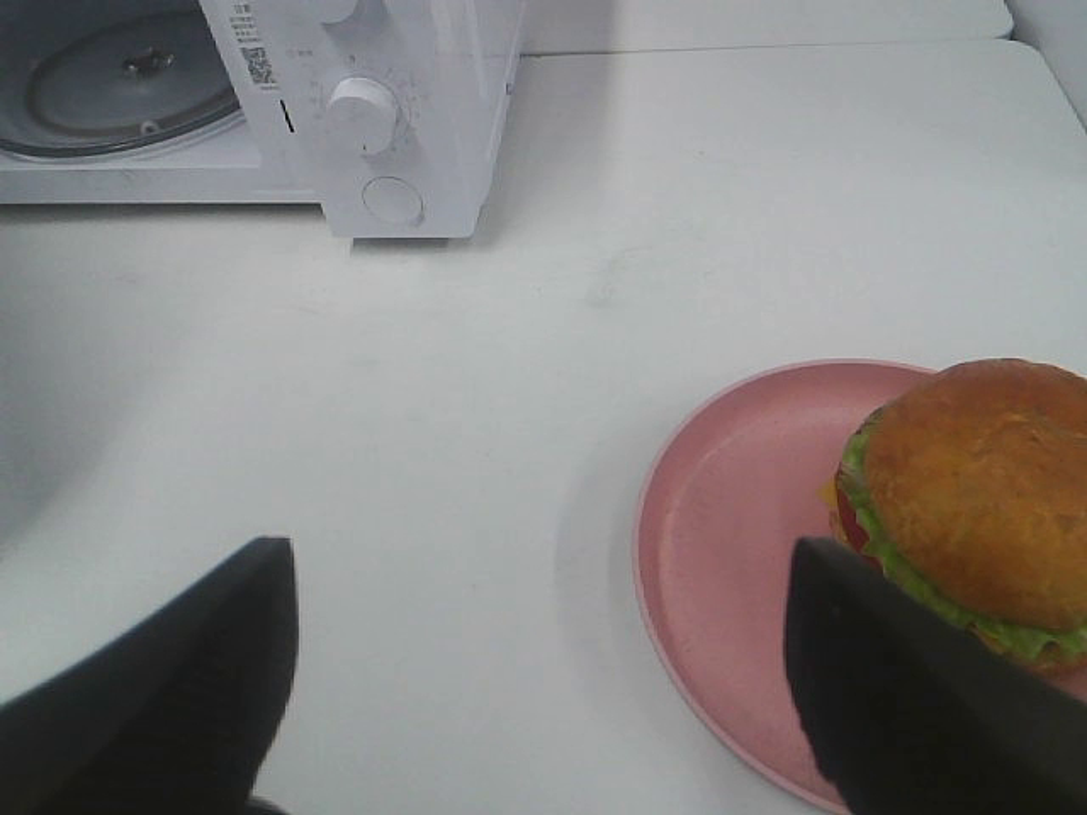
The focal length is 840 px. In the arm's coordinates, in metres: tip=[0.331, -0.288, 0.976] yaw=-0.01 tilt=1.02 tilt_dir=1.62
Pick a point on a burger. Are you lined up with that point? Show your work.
Burger: at (977, 511)
Where the gripper would land if lowered straight down: below the picture
Gap right in the picture: about 0.127 m
Gap up in the picture: about 0.078 m
Picture right, in the arm's axes = (cos(yaw), sin(yaw)) = (cos(-0.01), sin(-0.01)) = (1.000, -0.010)
Picture up, in the arm's axes = (-sin(yaw), cos(yaw)) = (0.010, 1.000)
Move = gap right * picture right + gap up * picture up = 0.127 * (1.000, -0.010) + 0.078 * (0.010, 1.000) = (0.128, 0.077) m
Target = tip + move = (0.331, -0.288) + (0.128, 0.077) = (0.459, -0.211) m
Distance to move = sqrt(0.128^2 + 0.077^2) = 0.149 m
Lined up (within 0.02 m)? 0.149 >= 0.02, so no
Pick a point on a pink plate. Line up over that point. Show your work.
Pink plate: at (731, 544)
Where the gripper would land if lowered straight down: below the picture
Gap right in the picture: about 0.068 m
Gap up in the picture: about 0.121 m
Picture right, in the arm's axes = (cos(yaw), sin(yaw)) = (cos(-0.01), sin(-0.01)) = (1.000, -0.010)
Picture up, in the arm's axes = (-sin(yaw), cos(yaw)) = (0.010, 1.000)
Move = gap right * picture right + gap up * picture up = 0.068 * (1.000, -0.010) + 0.121 * (0.010, 1.000) = (0.069, 0.120) m
Target = tip + move = (0.331, -0.288) + (0.069, 0.120) = (0.400, -0.168) m
Distance to move = sqrt(0.069^2 + 0.120^2) = 0.138 m
Lined up already (within 0.02 m)? 0.138 >= 0.02, so no
